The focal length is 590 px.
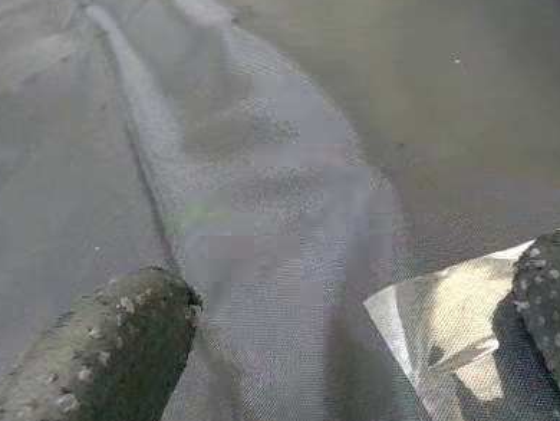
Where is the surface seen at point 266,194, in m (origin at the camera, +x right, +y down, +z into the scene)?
(-0.004, -0.004, 0.164)

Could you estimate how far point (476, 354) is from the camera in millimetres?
107

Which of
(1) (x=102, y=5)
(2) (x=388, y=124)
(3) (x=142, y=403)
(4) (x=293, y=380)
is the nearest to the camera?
(3) (x=142, y=403)

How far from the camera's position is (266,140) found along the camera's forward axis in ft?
0.595

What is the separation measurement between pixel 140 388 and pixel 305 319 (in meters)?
0.058

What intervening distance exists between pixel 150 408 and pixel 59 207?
0.459 ft

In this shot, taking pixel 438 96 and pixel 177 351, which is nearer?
pixel 177 351

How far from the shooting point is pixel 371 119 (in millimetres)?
170

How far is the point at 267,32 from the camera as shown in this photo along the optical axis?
228mm

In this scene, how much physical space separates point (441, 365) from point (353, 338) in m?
0.019

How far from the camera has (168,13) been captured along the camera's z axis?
0.907 feet

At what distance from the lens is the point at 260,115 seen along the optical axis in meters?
0.190

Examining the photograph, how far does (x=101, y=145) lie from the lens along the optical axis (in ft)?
0.727

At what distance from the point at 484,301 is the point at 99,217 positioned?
4.93 inches

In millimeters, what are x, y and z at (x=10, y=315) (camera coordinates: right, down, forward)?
(-77, 30, 172)

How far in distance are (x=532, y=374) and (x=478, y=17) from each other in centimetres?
12.9

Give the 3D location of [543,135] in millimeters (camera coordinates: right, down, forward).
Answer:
(67, -19, 145)

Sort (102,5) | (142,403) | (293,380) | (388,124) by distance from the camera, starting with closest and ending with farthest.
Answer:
1. (142,403)
2. (293,380)
3. (388,124)
4. (102,5)

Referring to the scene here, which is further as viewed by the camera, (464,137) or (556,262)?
(464,137)

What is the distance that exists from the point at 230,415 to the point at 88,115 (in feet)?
0.529

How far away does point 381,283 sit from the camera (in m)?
0.128

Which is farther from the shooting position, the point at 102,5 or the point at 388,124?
the point at 102,5

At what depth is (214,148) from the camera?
0.188m
